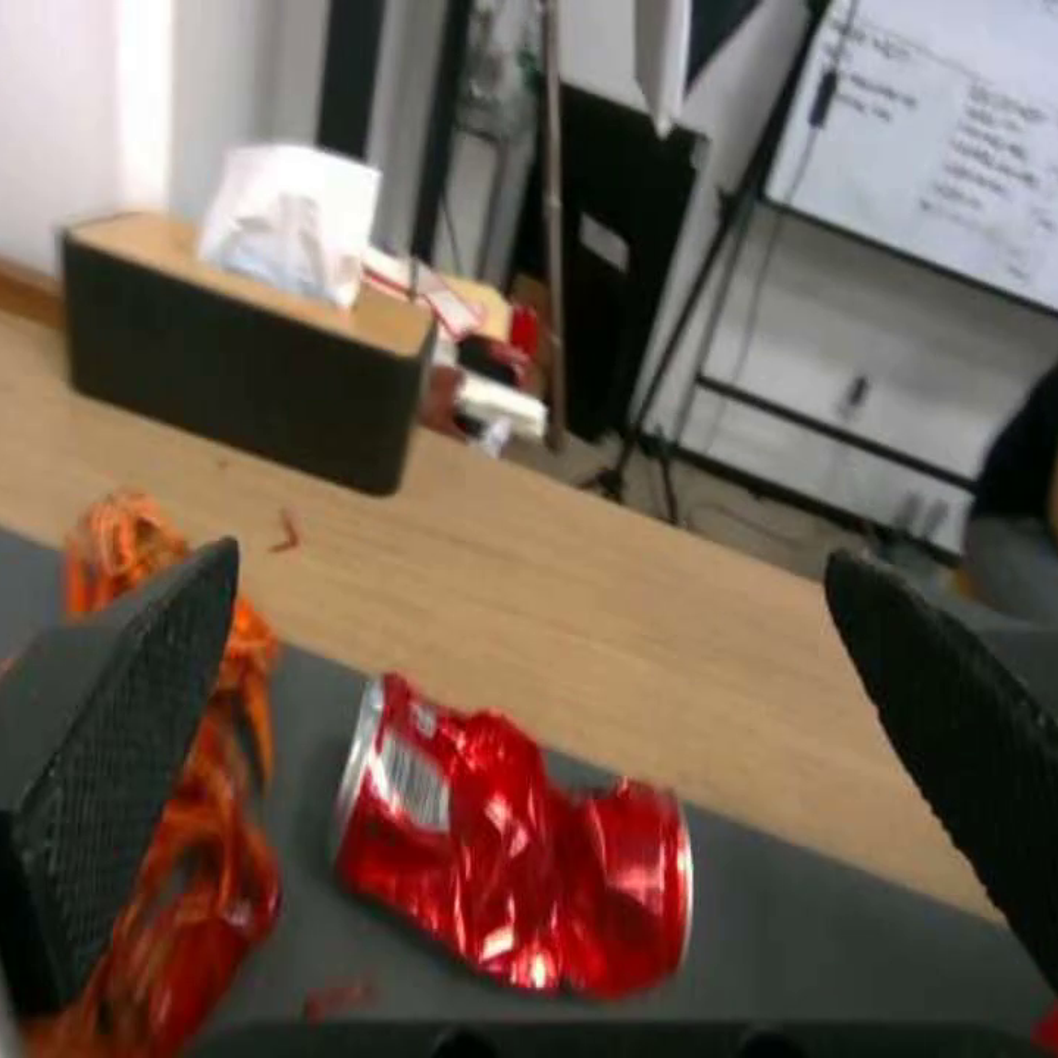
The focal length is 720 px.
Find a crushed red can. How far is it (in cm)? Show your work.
Pixel: (510, 853)
Opposite edges: (343, 777), (688, 936)
Apparent size = √((688 - 343)² + (936 - 777)²) = 380 px
Physical size ≈ 12.6 cm
Distance from the camera = focal length × physical size / apparent size = 720 × 12.6 / 380 = 23.9 cm
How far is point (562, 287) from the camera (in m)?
2.468
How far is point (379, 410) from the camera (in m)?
0.436
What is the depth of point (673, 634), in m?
0.443
